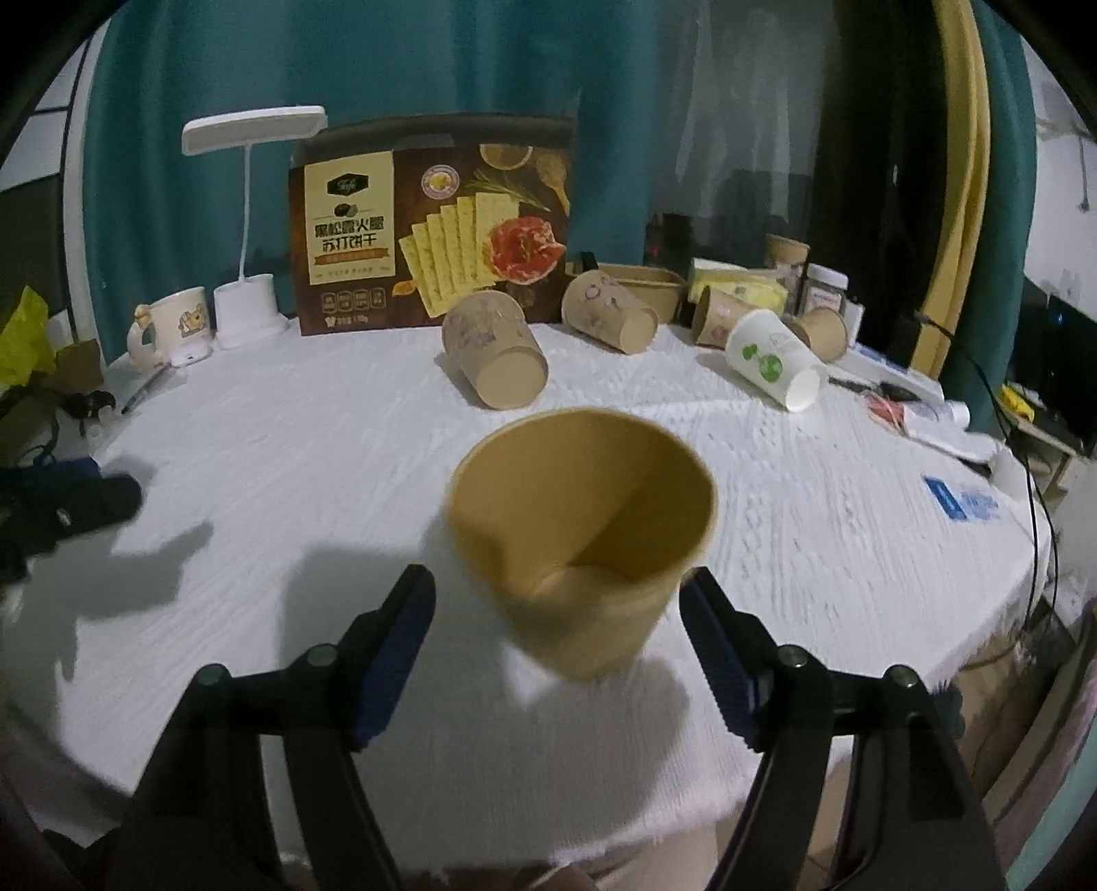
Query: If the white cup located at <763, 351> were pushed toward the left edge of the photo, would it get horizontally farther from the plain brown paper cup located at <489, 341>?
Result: No.
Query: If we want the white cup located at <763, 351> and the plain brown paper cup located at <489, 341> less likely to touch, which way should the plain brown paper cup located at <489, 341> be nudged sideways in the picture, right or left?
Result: Left.
